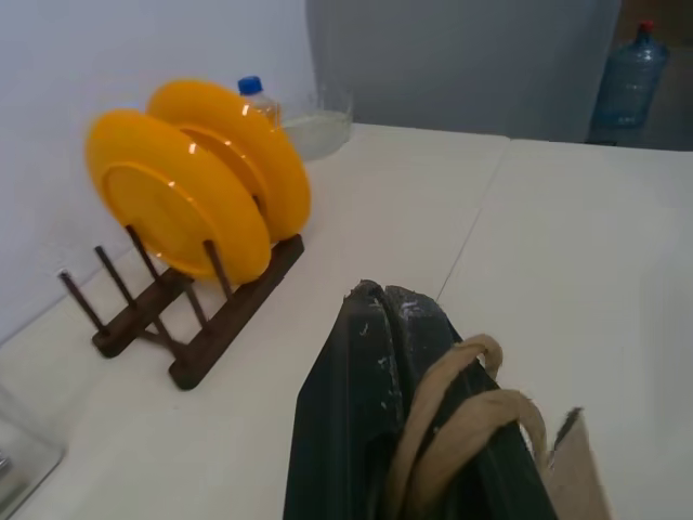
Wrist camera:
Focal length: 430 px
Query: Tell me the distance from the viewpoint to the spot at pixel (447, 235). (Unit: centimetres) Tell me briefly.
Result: The spot at pixel (447, 235) sits about 47.5 cm away.
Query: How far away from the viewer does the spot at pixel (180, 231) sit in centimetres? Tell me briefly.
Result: Approximately 36.8 cm.
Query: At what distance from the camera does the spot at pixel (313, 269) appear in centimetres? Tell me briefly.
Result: Maybe 46.3 cm.
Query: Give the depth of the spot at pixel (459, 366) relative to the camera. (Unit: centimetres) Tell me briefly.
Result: About 6.7 cm from the camera.
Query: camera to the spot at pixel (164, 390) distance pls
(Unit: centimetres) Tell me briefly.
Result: Roughly 36.6 cm.
